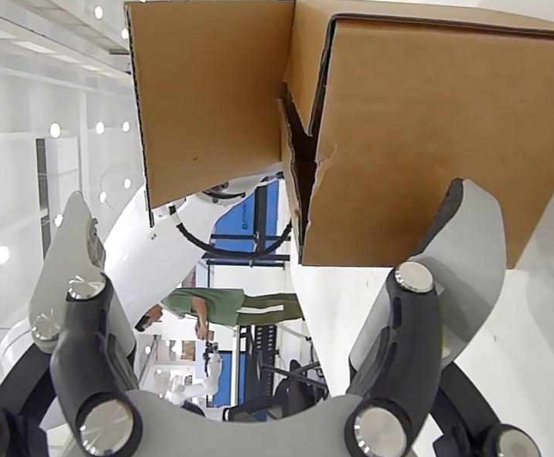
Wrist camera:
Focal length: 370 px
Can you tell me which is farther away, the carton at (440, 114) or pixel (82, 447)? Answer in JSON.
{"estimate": "carton at (440, 114)"}
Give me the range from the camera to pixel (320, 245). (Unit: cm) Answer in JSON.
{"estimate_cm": 12.9}
